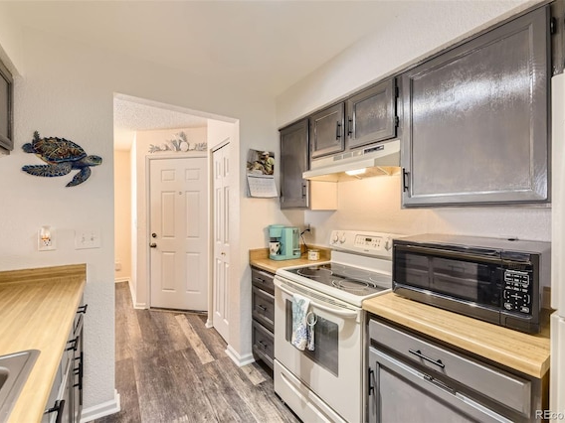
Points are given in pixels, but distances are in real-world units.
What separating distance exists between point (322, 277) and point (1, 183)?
6.69 ft

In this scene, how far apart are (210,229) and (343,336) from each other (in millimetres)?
2089

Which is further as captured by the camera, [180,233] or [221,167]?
[180,233]

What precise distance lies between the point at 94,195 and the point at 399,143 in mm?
1953

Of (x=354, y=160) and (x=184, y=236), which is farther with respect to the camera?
(x=184, y=236)

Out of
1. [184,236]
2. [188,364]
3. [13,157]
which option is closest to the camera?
[13,157]

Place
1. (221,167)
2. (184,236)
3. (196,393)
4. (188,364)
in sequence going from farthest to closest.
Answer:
(184,236) → (221,167) → (188,364) → (196,393)

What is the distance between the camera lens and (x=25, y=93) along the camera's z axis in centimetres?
162

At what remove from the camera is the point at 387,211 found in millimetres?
2002

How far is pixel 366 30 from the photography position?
168 cm

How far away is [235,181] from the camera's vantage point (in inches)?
98.1

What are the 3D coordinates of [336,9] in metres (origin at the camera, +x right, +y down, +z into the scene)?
(0.30, -1.11, 1.50)

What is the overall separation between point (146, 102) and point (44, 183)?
857 mm

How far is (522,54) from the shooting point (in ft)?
3.66

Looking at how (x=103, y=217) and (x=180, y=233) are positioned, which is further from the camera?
(x=180, y=233)

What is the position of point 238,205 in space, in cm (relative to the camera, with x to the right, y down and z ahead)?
(-40, -6, 245)

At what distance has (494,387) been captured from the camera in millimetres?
935

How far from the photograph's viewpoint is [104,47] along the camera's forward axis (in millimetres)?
1836

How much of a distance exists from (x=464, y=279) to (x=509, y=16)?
1126mm

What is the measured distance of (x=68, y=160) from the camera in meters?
1.71

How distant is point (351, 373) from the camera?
4.78 ft

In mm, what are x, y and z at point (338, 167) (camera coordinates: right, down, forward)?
(370, -291, 1800)

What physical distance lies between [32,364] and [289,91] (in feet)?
7.84
